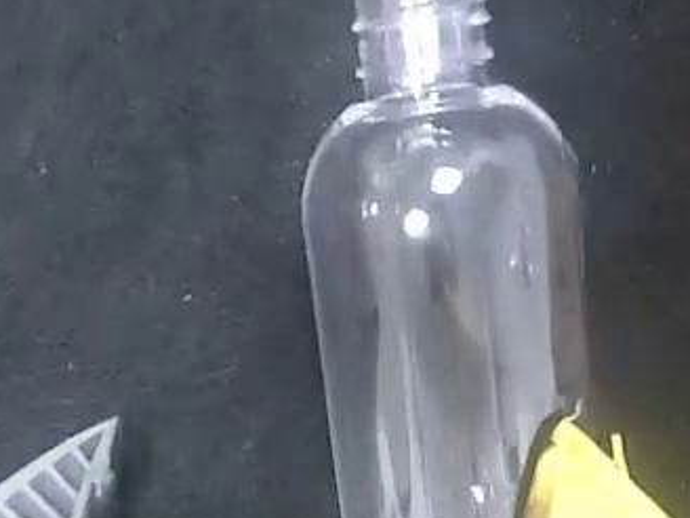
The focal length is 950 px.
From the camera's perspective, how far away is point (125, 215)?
0.161 m

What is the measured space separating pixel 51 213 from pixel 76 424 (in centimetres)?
3.8

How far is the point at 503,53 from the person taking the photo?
0.547 ft

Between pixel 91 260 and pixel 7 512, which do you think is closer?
pixel 7 512

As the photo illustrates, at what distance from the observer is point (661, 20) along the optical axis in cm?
17.0

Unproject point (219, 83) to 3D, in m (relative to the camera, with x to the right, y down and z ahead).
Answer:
(-0.021, -0.029, 0.159)

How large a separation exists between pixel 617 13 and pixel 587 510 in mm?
90

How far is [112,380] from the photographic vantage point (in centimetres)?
16.6

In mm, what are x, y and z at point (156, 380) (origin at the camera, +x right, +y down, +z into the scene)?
(-34, 22, 168)

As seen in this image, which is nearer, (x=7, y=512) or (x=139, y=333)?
(x=7, y=512)

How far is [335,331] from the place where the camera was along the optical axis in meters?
0.153

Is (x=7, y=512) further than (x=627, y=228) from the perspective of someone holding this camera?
No

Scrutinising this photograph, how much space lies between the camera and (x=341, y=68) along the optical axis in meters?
0.162

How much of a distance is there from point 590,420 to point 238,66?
0.301ft

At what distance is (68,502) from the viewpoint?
4.30 inches

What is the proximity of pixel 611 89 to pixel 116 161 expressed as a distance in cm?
8.5

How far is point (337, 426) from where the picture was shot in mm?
170

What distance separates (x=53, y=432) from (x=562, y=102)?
10.6 centimetres

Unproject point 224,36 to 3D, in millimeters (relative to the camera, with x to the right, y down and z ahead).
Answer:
(-20, -36, 158)

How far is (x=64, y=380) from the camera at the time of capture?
0.540ft

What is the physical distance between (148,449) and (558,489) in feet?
0.262
